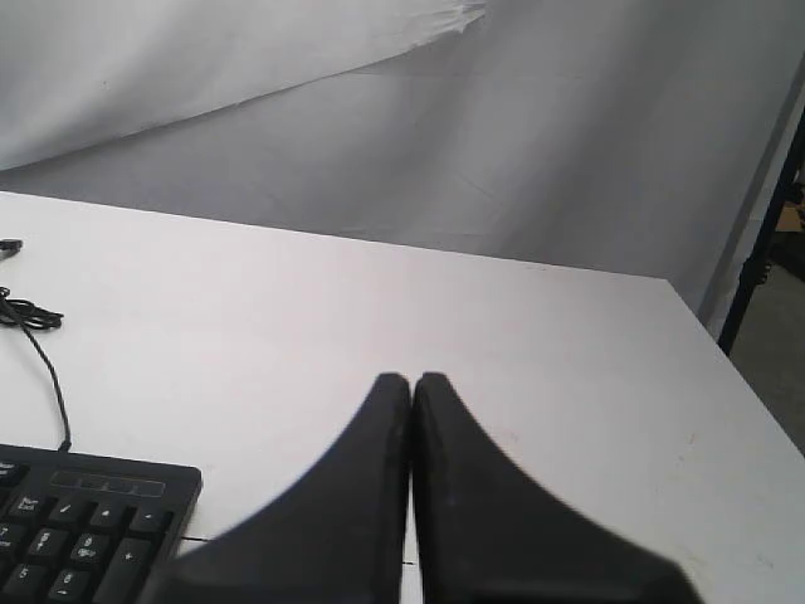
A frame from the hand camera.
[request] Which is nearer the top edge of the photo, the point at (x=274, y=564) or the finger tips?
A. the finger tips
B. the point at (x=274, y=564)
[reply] A
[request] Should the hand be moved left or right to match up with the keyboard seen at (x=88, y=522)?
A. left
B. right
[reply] A
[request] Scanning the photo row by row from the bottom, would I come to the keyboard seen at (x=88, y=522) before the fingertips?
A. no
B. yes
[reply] B
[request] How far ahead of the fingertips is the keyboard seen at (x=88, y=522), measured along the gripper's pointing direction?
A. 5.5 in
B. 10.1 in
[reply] A
